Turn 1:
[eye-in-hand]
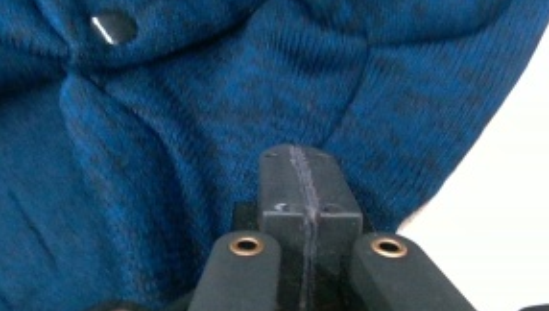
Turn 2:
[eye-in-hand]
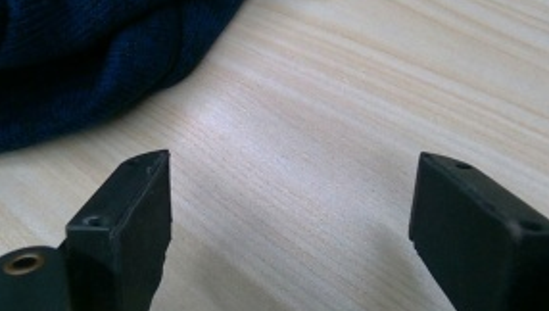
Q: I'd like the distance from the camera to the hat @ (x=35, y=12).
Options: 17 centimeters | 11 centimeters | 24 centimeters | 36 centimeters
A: 11 centimeters
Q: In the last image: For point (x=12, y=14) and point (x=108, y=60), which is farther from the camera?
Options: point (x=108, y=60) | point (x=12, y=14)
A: point (x=108, y=60)
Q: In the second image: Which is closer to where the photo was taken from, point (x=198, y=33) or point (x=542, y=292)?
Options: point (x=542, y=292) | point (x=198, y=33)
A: point (x=542, y=292)
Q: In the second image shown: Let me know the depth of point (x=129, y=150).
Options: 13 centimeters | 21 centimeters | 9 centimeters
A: 13 centimeters
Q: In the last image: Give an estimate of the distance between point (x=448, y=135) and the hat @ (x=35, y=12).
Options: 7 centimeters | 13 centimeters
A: 13 centimeters
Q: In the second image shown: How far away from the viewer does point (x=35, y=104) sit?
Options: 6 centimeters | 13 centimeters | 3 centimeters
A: 13 centimeters
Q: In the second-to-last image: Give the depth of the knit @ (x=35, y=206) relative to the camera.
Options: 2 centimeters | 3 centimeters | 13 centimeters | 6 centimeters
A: 13 centimeters
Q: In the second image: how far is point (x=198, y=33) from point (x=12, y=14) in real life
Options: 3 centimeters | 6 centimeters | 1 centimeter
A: 6 centimeters
